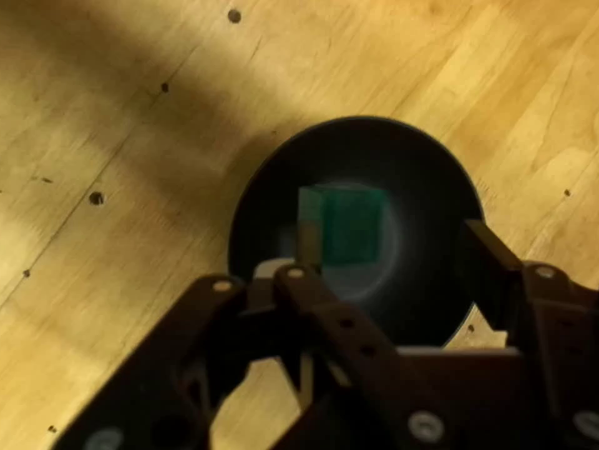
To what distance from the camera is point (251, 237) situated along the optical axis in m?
0.315

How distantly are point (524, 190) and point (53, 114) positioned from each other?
1.210 ft

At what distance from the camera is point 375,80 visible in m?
0.358

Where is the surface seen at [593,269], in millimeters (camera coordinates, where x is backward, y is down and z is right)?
(-394, 39, 258)

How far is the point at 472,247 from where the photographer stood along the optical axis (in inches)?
6.07

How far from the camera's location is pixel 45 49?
32.4cm

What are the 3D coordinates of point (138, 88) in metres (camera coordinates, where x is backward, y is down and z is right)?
(-0.334, -0.098, -0.116)

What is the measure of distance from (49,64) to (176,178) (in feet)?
0.375

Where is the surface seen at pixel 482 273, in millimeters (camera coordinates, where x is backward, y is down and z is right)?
(-146, 16, 59)

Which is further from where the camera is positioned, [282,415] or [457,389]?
[282,415]

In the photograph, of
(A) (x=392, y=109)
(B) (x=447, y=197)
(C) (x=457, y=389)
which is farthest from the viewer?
(A) (x=392, y=109)

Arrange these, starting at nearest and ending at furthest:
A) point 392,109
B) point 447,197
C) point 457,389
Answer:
point 457,389 < point 447,197 < point 392,109

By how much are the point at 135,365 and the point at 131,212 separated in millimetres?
267

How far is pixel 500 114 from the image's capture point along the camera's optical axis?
37.4cm

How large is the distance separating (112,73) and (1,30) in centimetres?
7.5

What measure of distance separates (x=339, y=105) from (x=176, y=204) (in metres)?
0.145

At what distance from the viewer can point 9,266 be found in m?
0.331

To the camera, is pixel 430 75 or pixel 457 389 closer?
pixel 457 389

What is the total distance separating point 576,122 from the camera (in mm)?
384

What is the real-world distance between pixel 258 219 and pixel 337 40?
153mm

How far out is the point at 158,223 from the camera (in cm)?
34.2

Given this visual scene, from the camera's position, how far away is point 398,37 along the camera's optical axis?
0.358m
